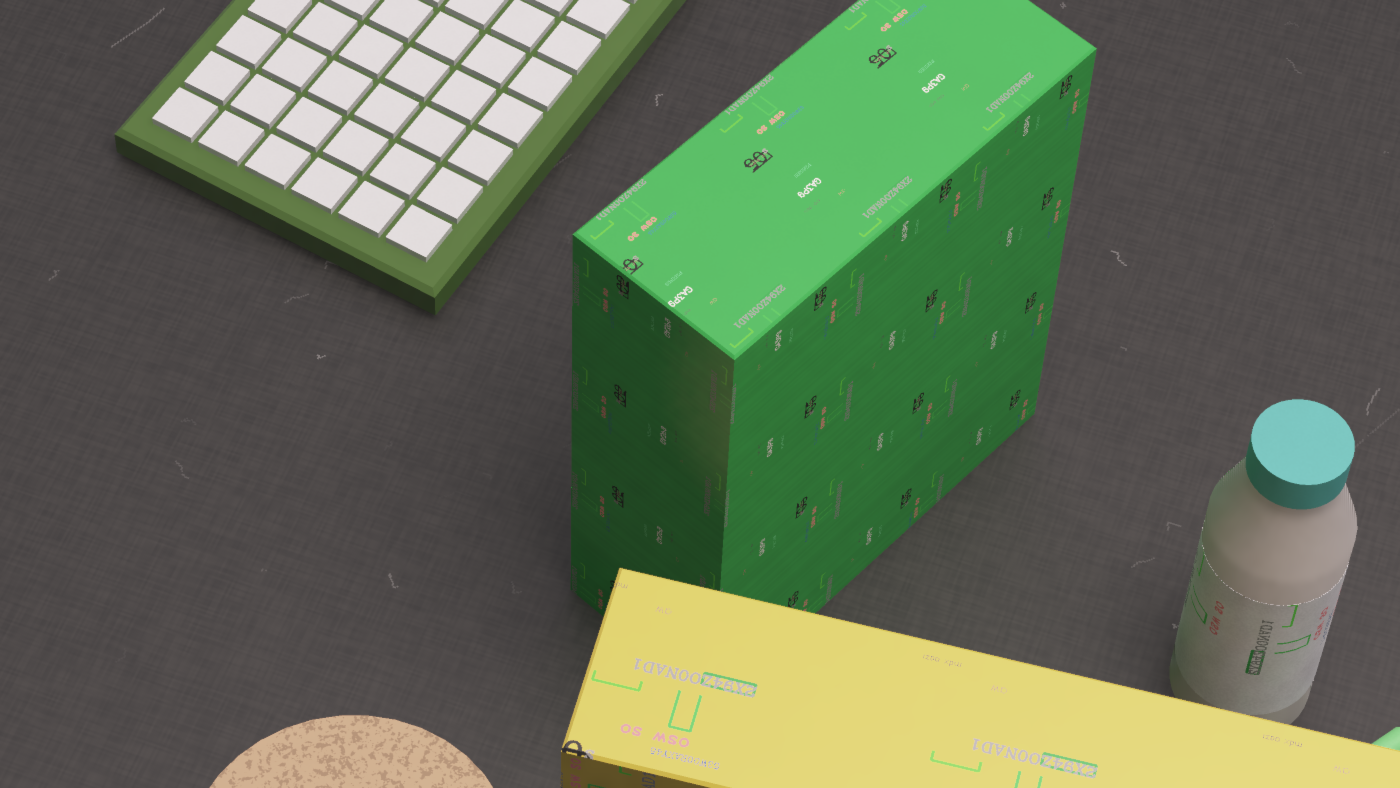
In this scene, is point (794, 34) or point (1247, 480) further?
point (794, 34)

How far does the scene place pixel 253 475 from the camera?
132.0 centimetres

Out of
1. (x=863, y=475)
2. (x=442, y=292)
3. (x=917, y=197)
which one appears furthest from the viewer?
(x=442, y=292)

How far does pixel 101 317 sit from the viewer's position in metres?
1.354

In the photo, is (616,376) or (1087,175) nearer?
(616,376)

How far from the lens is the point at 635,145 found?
1.403 meters

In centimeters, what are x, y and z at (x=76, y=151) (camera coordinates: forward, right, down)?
(139.4, -21.4, -8.3)

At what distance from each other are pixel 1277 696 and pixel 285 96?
1.307 ft

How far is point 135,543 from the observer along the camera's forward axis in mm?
1304

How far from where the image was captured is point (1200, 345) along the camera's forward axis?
1361mm

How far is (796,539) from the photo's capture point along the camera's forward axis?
1242 millimetres

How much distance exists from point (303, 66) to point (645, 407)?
27.6 cm

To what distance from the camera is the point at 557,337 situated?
4.446ft

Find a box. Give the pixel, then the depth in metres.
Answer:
(824, 302), 1.145 metres

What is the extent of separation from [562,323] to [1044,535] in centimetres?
17.8

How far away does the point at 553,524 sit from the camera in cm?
131.3

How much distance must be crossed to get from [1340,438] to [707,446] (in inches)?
7.26

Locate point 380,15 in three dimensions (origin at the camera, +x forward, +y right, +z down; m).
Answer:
(1.410, -0.111, -0.132)
